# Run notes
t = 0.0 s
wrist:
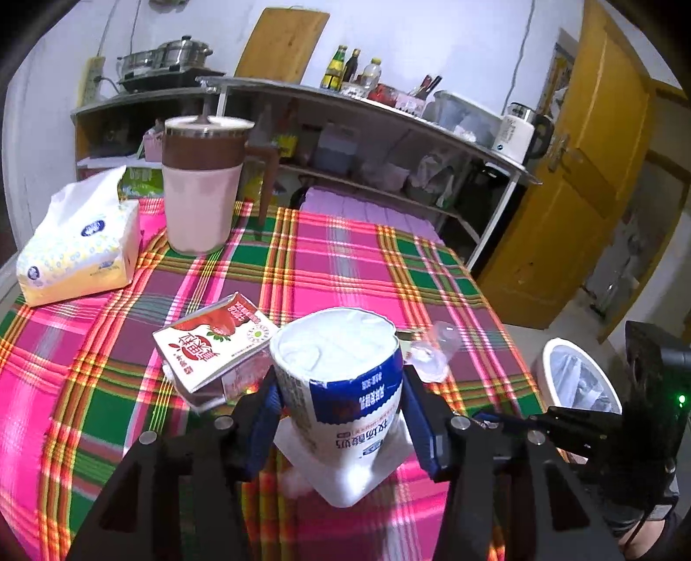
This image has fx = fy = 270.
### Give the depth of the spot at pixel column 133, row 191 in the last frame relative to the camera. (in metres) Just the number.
0.780

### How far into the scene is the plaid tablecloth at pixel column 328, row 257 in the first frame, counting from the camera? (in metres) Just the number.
0.314

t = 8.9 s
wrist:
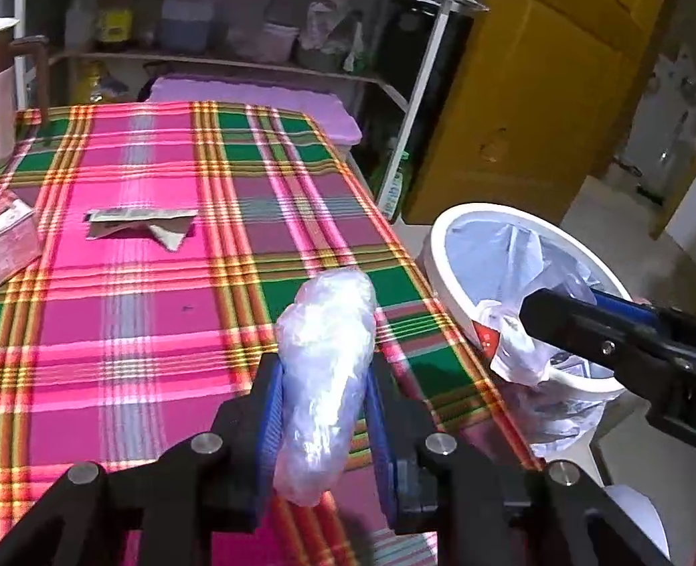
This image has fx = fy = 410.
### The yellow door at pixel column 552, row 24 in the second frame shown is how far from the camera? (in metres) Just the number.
0.934

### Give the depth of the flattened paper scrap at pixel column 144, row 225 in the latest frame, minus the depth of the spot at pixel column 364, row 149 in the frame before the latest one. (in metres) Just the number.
-0.875

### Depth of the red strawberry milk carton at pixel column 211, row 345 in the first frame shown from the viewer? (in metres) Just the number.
0.142

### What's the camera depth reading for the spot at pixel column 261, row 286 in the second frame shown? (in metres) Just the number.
0.267

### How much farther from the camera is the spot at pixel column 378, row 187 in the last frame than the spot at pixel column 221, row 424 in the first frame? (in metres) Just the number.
1.166

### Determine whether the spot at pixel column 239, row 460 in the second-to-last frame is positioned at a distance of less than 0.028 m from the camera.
No

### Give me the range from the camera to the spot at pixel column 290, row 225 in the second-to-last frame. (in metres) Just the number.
0.349

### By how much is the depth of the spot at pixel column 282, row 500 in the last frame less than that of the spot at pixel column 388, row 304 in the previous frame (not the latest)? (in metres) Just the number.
0.105

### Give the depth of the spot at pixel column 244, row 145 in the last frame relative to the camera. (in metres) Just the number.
0.400

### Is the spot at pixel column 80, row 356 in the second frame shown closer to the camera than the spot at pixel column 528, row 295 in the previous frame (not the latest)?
Yes

